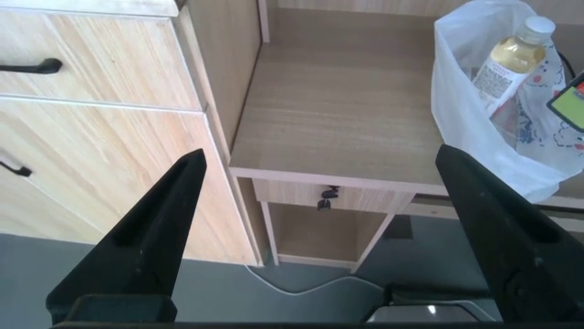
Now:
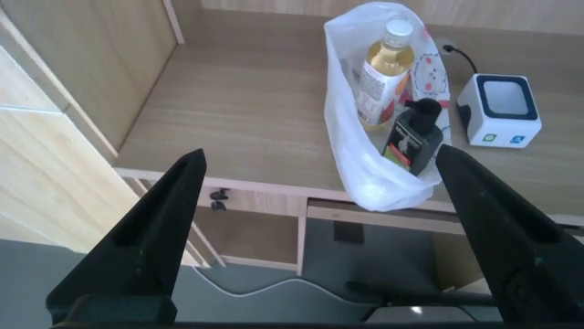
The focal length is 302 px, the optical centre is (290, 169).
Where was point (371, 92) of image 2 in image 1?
[492, 90]
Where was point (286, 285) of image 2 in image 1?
[339, 283]
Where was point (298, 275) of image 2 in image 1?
[352, 273]
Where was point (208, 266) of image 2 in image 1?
[262, 265]
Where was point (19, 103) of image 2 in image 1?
[162, 104]
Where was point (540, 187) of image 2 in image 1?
out of view
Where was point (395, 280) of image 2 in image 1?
[449, 276]
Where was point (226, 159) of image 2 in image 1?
[342, 157]
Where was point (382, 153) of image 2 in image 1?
hidden
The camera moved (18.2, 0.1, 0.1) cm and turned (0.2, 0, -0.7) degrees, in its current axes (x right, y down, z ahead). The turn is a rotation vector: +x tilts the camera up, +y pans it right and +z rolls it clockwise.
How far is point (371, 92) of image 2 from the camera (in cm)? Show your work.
Match in image 1: (492, 90)
Lens distortion: small
With the camera's turn undone = (492, 90) rotated by (-0.2, 0, 0.7) degrees = (493, 94)
Disparity in x = 493 - 371 = 122 px
Pixels from centre = 493 - 290 = 203 px
Depth = (focal length × move right - pixels from centre × move ahead) / disparity = (302 × 18.2 - 203 × 0.1) / 122 = (5496.4 - 20.3) / 122 = 5476.1 / 122 = 44.9 cm
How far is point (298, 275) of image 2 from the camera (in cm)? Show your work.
Match in image 1: (352, 273)
Lens distortion: small
With the camera's turn undone = (352, 273) rotated by (-0.2, 0, 0.7) degrees = (351, 275)
Disparity in x = 351 - 298 = 53 px
Pixels from centre = 351 - 290 = 61 px
Depth = (focal length × move right - pixels from centre × move ahead) / disparity = (302 × 18.2 - 61 × 0.1) / 53 = (5496.4 - 6.1) / 53 = 5490.3 / 53 = 103.6 cm
